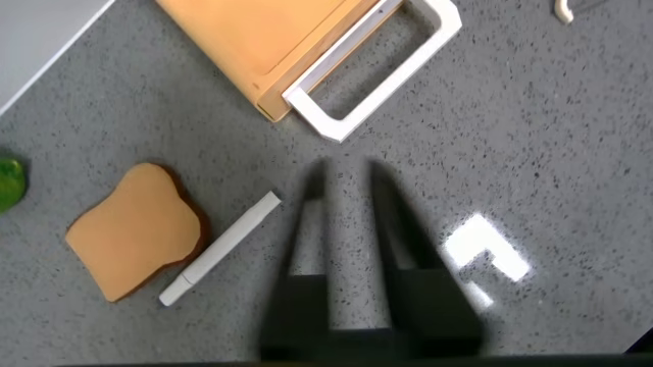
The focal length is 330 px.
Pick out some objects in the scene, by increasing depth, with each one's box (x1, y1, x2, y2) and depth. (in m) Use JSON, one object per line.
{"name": "orange box with white handle", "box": [157, 0, 461, 142], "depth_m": 0.227}
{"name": "toy bread slice", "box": [66, 163, 201, 302], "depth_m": 0.289}
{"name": "white marker", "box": [159, 192, 281, 306], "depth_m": 0.291}

